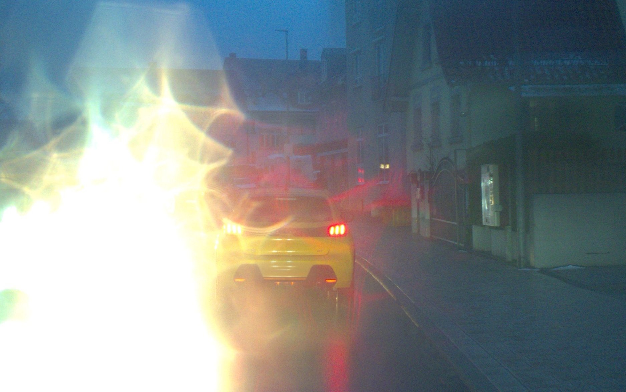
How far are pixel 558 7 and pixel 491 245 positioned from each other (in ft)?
37.2

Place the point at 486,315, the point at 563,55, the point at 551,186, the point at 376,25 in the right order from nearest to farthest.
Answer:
the point at 486,315 < the point at 551,186 < the point at 563,55 < the point at 376,25

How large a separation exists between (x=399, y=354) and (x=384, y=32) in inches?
1486

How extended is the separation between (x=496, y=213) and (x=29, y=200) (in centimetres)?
779

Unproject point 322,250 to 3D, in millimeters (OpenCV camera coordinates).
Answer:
(105, 621, 13106)

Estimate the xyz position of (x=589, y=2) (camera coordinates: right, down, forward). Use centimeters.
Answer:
(767, -533, 3175)

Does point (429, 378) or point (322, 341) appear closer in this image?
point (429, 378)

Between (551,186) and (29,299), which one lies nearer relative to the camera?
(29,299)

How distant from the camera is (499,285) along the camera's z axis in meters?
15.9

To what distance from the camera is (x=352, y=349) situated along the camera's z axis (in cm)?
1308

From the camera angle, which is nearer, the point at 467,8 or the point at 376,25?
the point at 467,8

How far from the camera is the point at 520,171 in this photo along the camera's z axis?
1866 centimetres

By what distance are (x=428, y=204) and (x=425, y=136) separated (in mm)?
7033

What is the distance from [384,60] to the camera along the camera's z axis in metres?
46.9

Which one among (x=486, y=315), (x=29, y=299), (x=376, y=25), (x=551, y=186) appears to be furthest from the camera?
(x=376, y=25)

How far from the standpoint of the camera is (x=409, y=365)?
952cm

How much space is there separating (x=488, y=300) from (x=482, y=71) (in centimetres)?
1617

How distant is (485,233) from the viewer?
2268 centimetres

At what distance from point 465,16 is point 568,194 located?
13514mm

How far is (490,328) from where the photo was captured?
11.5m

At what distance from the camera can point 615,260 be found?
18.1m

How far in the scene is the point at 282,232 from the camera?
43.0 ft

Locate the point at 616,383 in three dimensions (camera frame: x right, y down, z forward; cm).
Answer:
(219, 134, 826)
